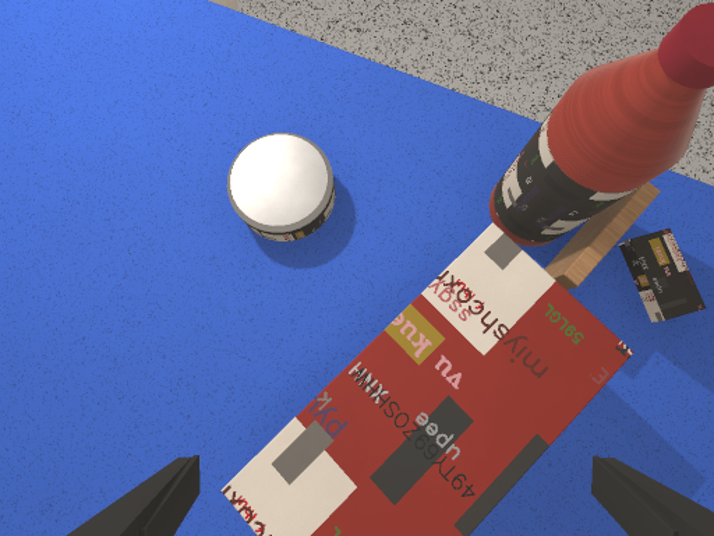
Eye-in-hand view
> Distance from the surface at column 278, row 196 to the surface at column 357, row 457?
7.8 in.
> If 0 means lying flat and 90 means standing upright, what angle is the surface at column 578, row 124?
62 deg.
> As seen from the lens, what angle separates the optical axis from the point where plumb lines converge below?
12 deg.
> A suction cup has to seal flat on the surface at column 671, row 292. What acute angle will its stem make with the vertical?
0 deg.
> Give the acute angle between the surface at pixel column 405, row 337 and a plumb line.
90 deg.
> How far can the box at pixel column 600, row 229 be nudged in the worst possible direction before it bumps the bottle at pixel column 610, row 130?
0.3 in.
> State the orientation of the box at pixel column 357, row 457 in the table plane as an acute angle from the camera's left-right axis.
44 deg.
